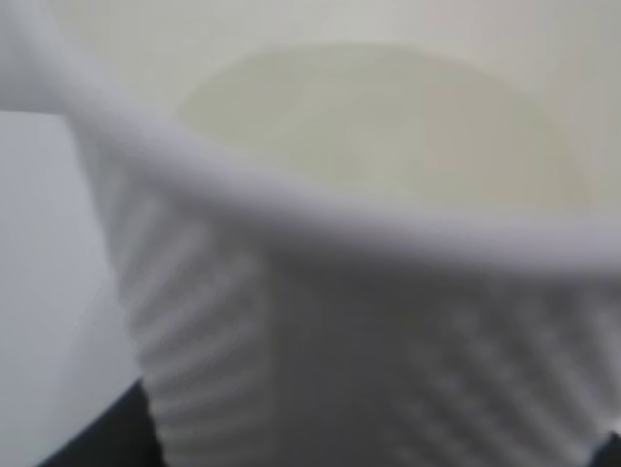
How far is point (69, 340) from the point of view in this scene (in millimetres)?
173

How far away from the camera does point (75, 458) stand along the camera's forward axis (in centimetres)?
8.1

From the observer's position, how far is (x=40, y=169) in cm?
22.7

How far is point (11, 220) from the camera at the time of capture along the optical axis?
8.11 inches

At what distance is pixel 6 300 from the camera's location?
18.2cm

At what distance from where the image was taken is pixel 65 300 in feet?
0.60

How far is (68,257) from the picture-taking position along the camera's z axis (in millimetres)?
196
